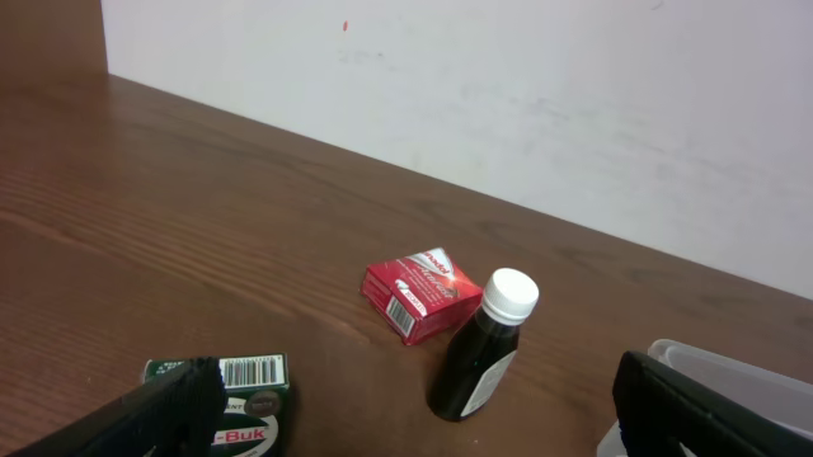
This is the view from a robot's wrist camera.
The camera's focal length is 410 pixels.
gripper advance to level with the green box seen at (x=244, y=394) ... 7 centimetres.
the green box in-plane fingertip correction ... 8 centimetres to the left and 9 centimetres down.
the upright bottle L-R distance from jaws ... 5 centimetres to the right.
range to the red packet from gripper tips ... 24 centimetres.
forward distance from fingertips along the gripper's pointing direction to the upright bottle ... 13 centimetres.
